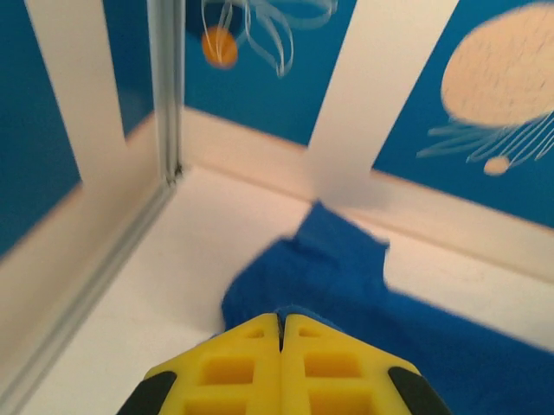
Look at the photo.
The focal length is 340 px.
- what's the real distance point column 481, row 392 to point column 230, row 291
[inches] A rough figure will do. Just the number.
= 16
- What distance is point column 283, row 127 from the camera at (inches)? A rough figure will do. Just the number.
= 25
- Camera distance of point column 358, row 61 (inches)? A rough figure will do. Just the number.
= 20
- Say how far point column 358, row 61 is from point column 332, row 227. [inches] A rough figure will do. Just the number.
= 12
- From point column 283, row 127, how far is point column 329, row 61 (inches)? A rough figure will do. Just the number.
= 6
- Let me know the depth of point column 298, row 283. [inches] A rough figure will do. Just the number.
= 23
